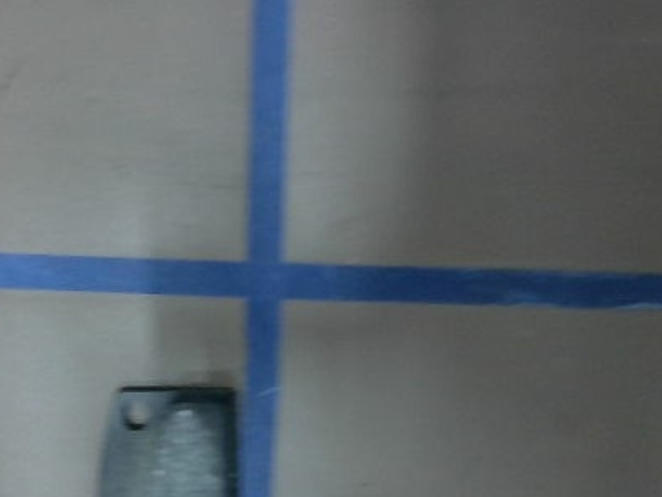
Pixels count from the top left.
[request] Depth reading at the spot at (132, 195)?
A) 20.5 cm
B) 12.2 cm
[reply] A
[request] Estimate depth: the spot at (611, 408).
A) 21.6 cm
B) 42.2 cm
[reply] A
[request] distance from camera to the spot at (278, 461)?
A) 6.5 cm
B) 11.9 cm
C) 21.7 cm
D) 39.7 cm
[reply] C
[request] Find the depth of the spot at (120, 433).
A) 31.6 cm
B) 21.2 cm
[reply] B
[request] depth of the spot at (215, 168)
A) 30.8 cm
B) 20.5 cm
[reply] B
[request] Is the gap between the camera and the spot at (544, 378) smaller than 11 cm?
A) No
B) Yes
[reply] A
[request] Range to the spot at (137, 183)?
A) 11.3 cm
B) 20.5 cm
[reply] B
